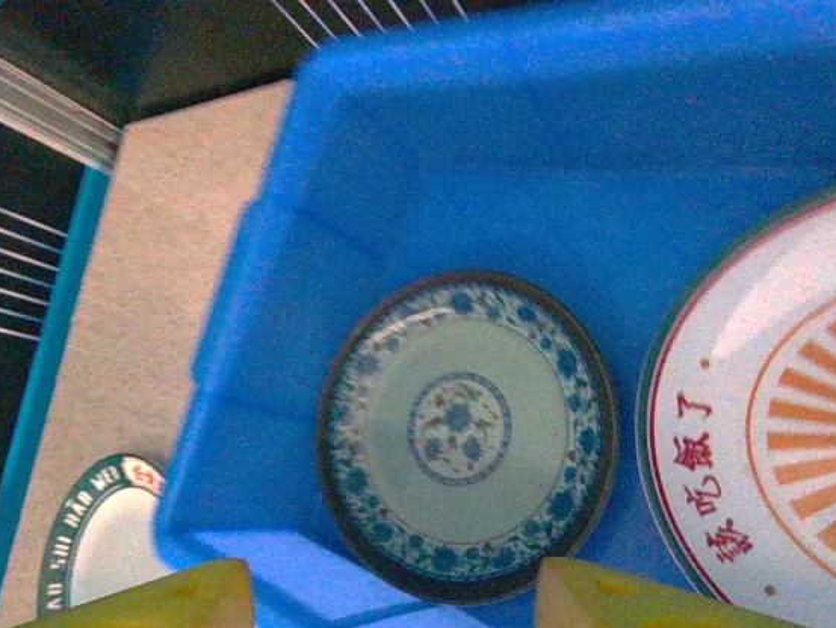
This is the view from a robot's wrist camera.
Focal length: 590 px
[INFO] the teal-patterned plate seen at (466, 432) offset from gripper (L/R): Right by 0.036 meters
[INFO] fingertip-to-blue plastic bin seen at (277, 379) distance: 0.203 meters
[INFO] approach-axis distance from the jaw tips to the teal-patterned plate seen at (466, 432): 0.170 meters
